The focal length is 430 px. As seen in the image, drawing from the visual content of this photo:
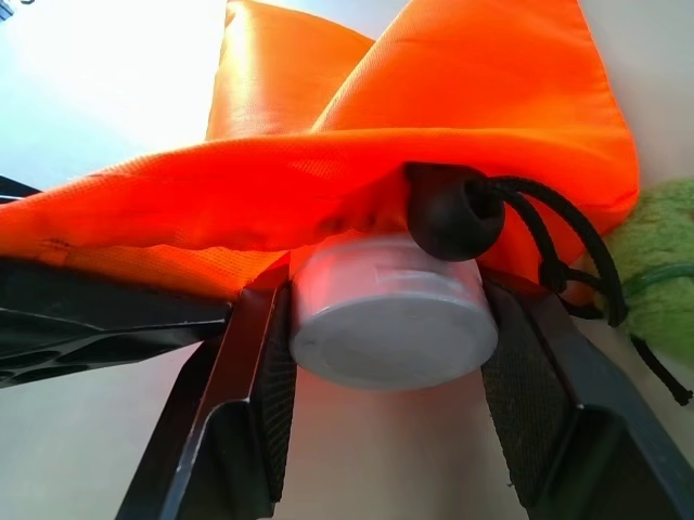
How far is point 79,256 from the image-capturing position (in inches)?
2.84

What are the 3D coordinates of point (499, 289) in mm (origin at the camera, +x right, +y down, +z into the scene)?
(29, 6, 77)

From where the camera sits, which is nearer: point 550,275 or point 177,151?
point 177,151

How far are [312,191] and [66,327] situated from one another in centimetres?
4.6

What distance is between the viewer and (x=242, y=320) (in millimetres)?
71

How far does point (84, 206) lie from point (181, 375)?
3.0 centimetres

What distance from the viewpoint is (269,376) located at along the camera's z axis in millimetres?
65

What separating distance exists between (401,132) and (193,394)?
0.170ft

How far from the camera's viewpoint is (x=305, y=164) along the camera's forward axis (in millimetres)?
69

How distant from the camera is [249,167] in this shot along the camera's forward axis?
0.221 feet

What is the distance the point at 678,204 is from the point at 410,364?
7.3 centimetres

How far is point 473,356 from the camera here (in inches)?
3.17

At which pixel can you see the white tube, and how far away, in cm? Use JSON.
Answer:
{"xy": [385, 314], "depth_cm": 7.1}

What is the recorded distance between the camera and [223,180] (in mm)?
68

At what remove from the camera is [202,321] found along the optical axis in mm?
77

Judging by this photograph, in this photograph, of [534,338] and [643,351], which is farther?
[643,351]

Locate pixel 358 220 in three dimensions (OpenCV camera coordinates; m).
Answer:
(0.003, -0.007, 0.079)
